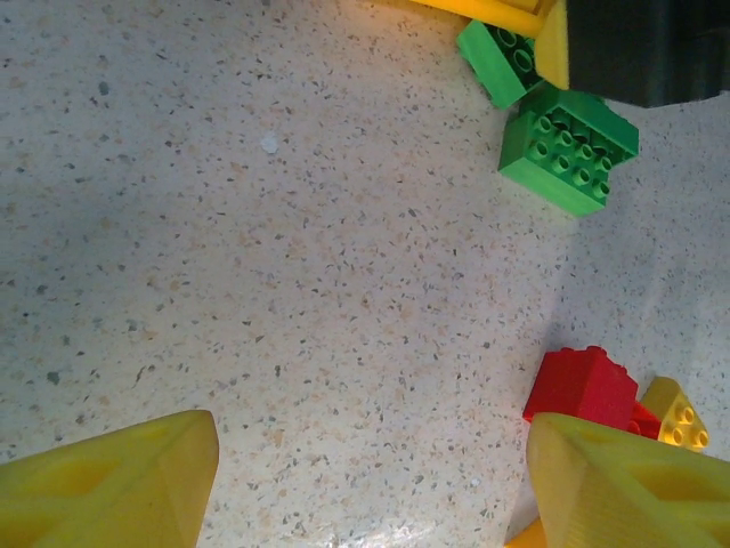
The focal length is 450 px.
i need the depth for the red brick @ 582,385 The red brick @ 582,385 sits about 20.1 cm away.
The point at 512,336 is how far from the camera? I'd say 22.6 cm.
Which object, the point at 188,25 or the point at 79,324, has more distance to the camera? Probably the point at 188,25.
